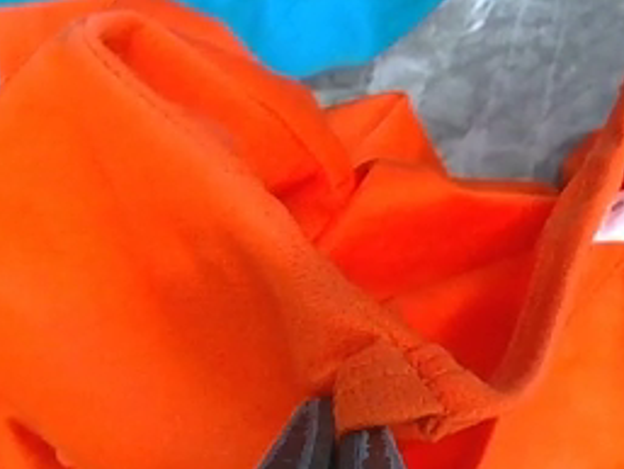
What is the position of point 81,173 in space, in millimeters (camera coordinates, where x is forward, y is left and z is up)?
(173, 40, 10)

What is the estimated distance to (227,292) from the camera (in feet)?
0.522

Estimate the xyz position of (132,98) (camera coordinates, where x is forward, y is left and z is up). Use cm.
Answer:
(17.0, 3.1, 2.3)

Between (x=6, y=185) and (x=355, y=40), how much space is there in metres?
0.140

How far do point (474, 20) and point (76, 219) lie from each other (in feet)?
0.683

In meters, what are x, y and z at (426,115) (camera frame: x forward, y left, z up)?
(0.332, -0.040, 0.041)

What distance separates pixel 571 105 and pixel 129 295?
9.28 inches

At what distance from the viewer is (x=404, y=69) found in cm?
32.9

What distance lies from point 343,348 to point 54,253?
2.45 inches

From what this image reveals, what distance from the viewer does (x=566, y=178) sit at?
347mm

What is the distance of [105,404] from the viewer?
17.2 centimetres

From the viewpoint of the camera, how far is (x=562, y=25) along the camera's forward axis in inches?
14.03

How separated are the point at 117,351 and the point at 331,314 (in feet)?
0.153

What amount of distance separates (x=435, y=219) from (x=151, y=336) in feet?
0.358

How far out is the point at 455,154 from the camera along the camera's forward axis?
335 mm

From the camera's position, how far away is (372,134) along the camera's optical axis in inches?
11.31

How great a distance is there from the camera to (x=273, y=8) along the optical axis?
285mm

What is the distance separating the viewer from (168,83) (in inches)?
8.54
